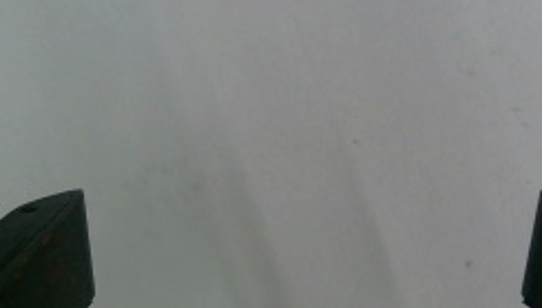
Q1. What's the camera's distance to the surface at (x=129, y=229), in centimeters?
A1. 17.2

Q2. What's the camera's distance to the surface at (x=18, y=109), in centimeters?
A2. 17.5

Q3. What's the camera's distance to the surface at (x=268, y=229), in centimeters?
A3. 17.2

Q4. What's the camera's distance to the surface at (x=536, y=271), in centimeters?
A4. 9.5

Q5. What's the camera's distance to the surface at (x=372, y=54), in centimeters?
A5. 17.7

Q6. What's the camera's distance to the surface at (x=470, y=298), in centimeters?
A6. 17.1

